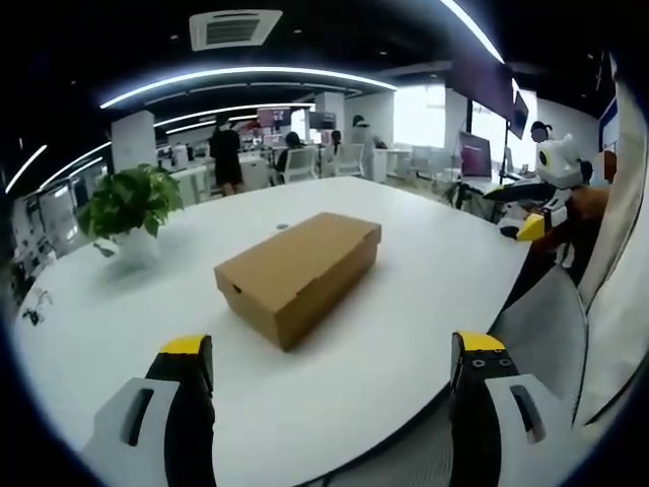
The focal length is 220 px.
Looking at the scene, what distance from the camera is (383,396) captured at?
0.696 feet

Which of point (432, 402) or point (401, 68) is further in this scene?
point (401, 68)

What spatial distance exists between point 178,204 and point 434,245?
778mm

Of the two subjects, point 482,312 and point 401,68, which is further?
point 401,68

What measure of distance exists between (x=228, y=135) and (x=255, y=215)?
227.4cm

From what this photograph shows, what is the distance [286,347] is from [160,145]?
22.106 ft

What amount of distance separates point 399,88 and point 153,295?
21.233ft

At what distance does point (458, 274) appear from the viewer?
0.426 metres

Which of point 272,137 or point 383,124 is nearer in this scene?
point 272,137

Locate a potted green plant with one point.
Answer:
[127,208]

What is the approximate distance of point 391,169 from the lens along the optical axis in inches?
186.96

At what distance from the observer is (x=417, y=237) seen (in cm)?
59.0

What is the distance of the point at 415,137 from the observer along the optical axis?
4706 mm

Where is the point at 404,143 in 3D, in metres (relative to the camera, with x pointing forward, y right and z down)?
(4.977, 1.870, -2.570)

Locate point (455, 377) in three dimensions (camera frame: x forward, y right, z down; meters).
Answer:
(0.071, 0.056, 0.062)

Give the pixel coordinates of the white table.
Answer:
(91,325)

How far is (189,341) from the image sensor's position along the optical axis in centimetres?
8.0

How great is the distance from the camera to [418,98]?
14.171ft

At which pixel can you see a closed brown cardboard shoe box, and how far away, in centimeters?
(296,271), 30.7 centimeters

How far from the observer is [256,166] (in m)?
2.929
